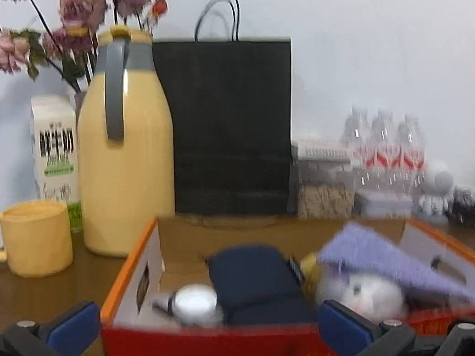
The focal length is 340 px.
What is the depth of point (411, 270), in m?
0.22
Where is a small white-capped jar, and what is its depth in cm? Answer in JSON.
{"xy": [196, 302], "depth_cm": 23.8}
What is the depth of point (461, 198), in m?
0.62
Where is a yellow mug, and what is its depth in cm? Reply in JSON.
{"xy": [37, 238], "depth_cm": 37.7}
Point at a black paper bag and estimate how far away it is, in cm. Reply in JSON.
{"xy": [230, 128], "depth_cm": 55.4}
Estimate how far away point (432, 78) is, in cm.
60.6
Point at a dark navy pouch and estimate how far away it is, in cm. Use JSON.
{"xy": [258, 284], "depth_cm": 26.3}
